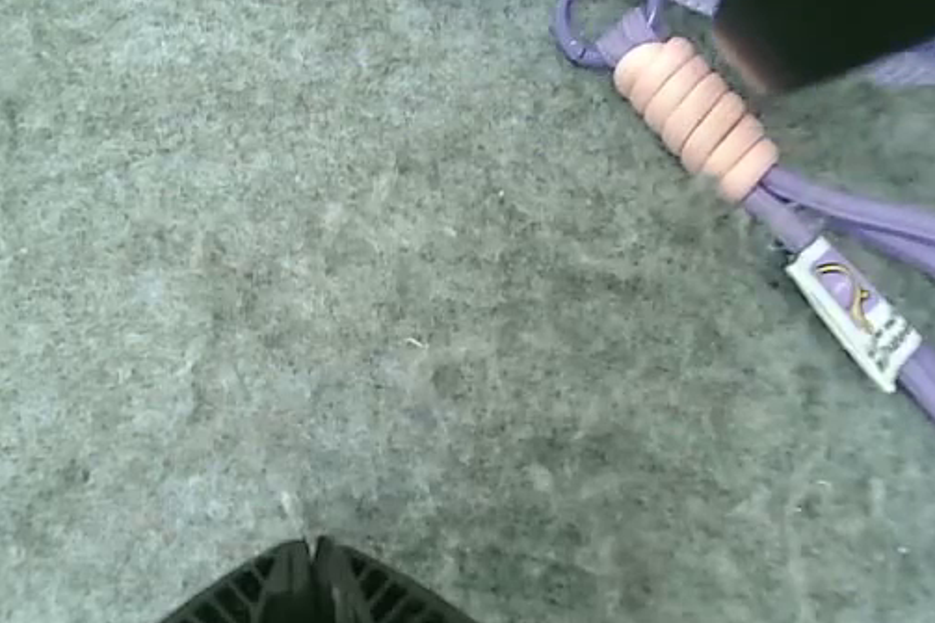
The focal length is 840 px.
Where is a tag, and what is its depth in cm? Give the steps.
Pixel: (876, 335)
Edges: (798, 255), (902, 364)
Span in the image = √((902 − 798)² + (364 − 255)²) = 151 px
Physical span ≈ 3.0 cm
Distance from the camera = focal length × physical span ÷ span in the image = 840 × 3.0 ÷ 151 = 16.7 cm
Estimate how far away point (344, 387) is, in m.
0.17
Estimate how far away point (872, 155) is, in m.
0.19
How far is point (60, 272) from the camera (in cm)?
17.1
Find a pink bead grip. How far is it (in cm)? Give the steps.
Pixel: (686, 103)
Edges: (636, 47), (758, 183)
Span in the image = √((758 − 636)² + (183 − 47)²) = 183 px
Physical span ≈ 4.0 cm
Distance from the camera = focal length × physical span ÷ span in the image = 840 × 4.0 ÷ 183 = 18.4 cm
